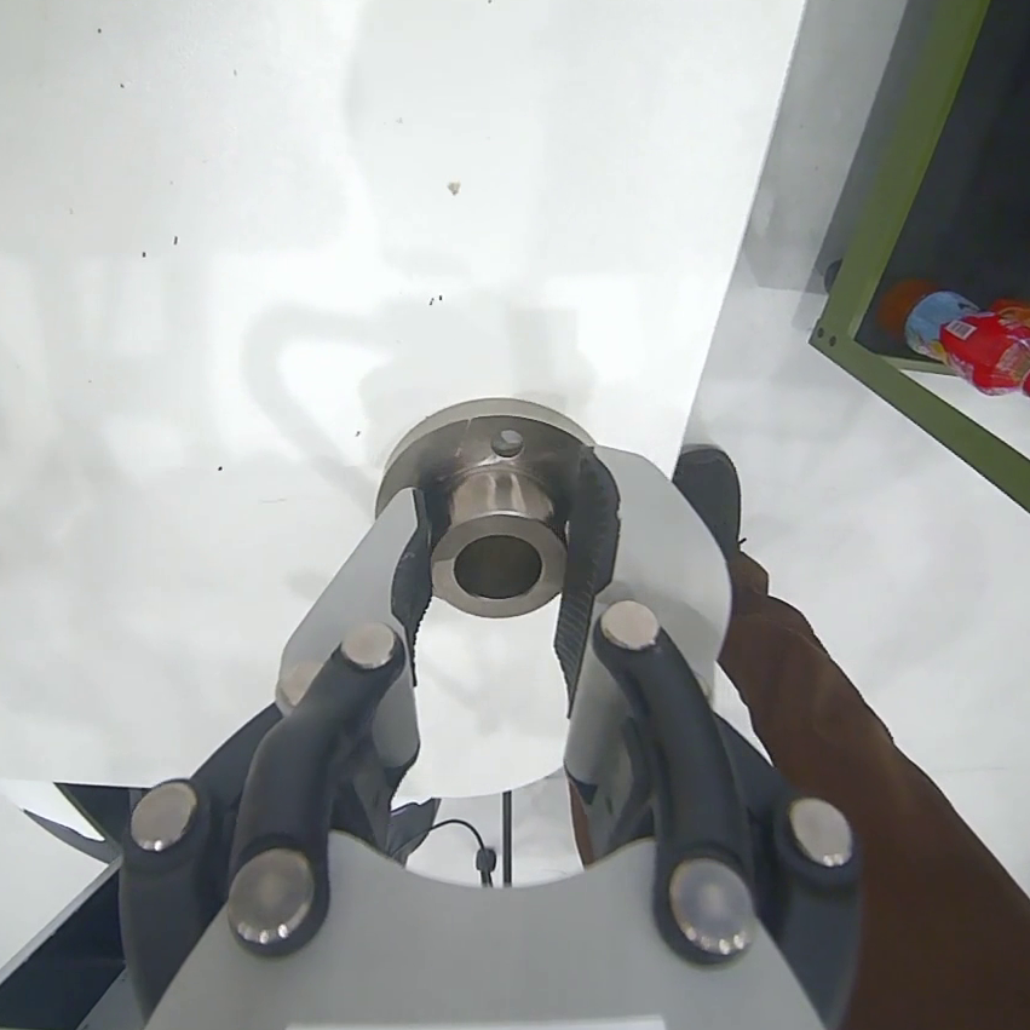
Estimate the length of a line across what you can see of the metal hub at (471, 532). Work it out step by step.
Physical span ≈ 4.5 cm
Edge pixels: (456, 606), (499, 399)
Apparent span = √((499 - 456)² + (606 - 399)²) = 211 px
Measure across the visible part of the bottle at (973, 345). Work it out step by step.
Physical span ≈ 6.1 cm
Edge pixels: (960, 375), (989, 312)
Apparent span = √((989 - 960)² + (375 - 312)²) = 69 px
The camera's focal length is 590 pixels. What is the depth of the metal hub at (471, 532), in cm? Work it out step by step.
Depth = focal length · physical span / apparent span = 590 · 4.5 / 211 = 12.6 cm
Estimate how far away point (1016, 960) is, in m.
0.366
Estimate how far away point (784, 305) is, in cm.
68.6
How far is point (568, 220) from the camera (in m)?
0.105
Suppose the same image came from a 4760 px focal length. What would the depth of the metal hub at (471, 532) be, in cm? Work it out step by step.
Depth = focal length · physical span / apparent span = 4760 · 4.5 / 211 = 101.5 cm
